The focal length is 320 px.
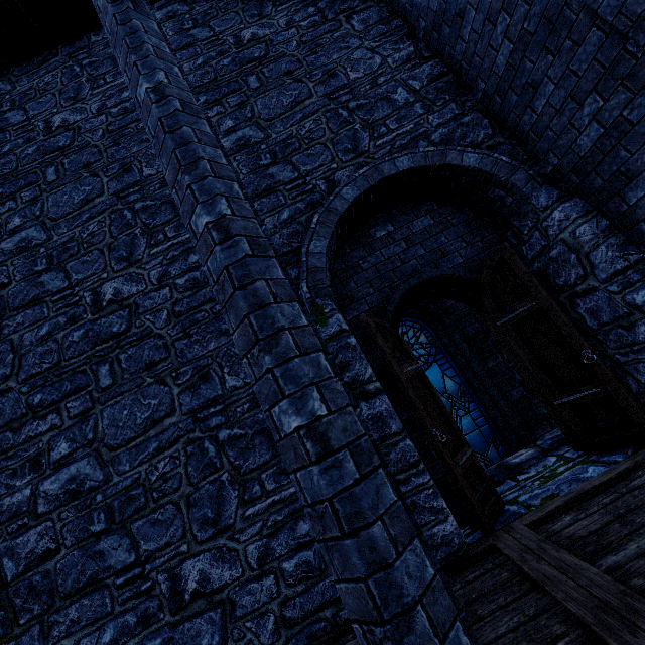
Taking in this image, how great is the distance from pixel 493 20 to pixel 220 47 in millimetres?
4265

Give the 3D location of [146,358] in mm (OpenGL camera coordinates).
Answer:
(-2148, -437, -3939)

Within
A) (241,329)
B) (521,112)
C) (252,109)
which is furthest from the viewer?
(252,109)

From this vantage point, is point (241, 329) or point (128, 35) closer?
point (241, 329)

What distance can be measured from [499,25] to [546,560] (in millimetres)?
5512

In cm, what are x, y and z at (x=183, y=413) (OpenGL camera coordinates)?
(-158, -104, -369)

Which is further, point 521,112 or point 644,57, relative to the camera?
point 521,112

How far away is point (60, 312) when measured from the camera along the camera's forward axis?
4.25m

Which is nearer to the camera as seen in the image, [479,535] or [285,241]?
[479,535]

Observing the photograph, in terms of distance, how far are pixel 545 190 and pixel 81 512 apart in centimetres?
651

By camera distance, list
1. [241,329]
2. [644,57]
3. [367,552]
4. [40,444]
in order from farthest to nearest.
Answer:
[40,444] → [644,57] → [241,329] → [367,552]

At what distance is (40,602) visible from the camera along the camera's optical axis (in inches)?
128

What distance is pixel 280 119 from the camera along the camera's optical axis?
4.88m

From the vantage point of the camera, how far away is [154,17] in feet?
10.9

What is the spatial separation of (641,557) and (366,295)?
347cm

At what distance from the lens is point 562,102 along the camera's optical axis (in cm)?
357

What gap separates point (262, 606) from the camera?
3062mm

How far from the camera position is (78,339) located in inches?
162

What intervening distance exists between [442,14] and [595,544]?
6.29 m

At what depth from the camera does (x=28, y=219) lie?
480cm

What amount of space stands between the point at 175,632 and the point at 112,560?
0.94 meters

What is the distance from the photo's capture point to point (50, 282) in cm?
441

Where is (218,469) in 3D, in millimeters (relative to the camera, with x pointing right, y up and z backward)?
(-1123, -1578, -3471)
